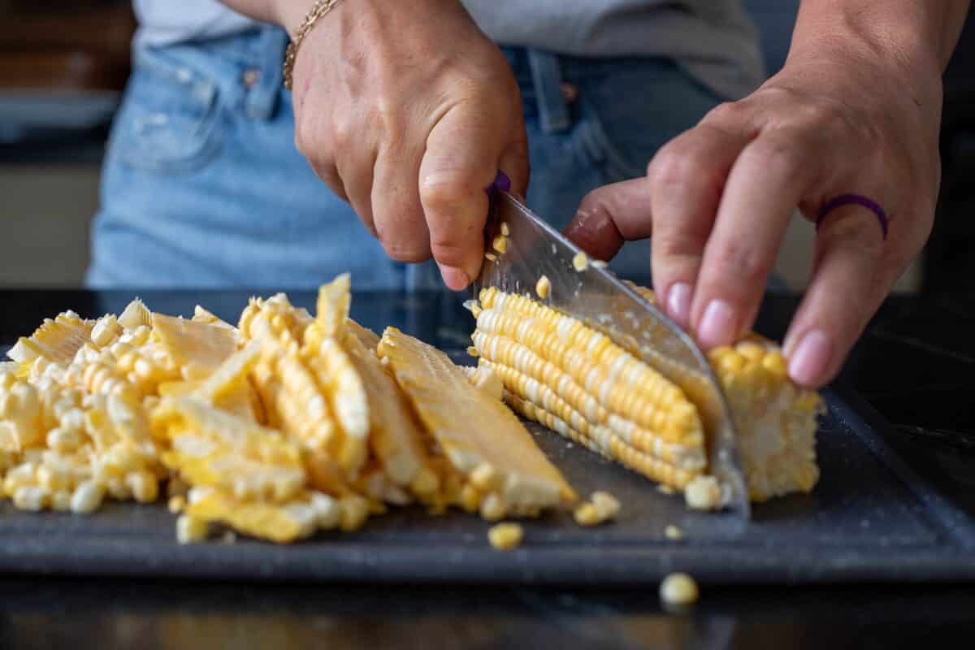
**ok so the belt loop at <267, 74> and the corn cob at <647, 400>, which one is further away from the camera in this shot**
The belt loop, by depth.

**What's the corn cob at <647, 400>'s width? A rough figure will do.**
Just about 57 millimetres.

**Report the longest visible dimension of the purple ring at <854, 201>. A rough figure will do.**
It comes to about 22 millimetres.

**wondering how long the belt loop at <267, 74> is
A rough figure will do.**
Roughly 46 millimetres at its longest.

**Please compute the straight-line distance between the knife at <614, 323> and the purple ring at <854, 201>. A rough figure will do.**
I'd say 91 millimetres.

